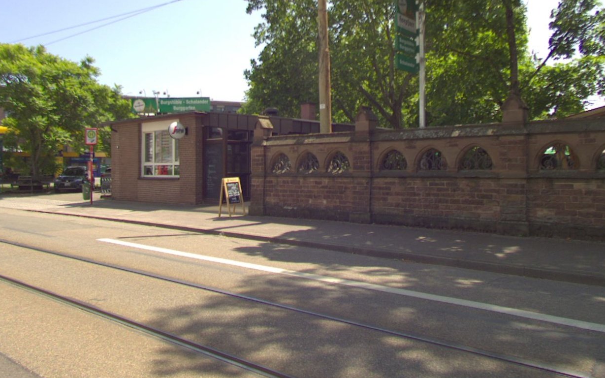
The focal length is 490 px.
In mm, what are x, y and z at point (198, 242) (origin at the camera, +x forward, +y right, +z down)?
(11646, -2500, 1247)

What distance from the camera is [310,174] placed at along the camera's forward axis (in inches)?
531

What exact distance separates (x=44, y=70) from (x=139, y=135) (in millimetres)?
14684

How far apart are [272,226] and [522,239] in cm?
622

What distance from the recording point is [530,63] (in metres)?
12.5

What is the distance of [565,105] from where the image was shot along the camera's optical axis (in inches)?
493

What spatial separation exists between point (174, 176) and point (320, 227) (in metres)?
8.32

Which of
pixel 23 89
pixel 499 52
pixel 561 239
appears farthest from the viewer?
pixel 23 89

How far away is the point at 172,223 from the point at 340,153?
588cm

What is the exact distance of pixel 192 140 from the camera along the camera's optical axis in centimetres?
1797

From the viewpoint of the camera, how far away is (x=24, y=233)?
12806mm

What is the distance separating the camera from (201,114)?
1972cm

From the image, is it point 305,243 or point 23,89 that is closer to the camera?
point 305,243

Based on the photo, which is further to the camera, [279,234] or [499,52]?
[499,52]

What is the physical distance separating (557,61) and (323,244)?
7.62m

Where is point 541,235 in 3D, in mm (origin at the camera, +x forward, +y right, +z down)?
(9927, 4634, 854)

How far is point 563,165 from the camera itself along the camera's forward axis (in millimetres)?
11440

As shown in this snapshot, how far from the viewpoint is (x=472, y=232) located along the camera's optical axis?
35.0ft

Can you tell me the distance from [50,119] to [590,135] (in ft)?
89.1

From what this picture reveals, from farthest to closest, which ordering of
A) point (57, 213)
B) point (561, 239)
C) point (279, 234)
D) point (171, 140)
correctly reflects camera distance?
point (57, 213) > point (171, 140) > point (279, 234) > point (561, 239)

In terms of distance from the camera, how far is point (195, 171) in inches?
704

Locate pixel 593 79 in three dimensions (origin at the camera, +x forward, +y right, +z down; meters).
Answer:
(12.88, 7.41, -2.72)

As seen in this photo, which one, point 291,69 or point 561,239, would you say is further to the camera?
point 291,69
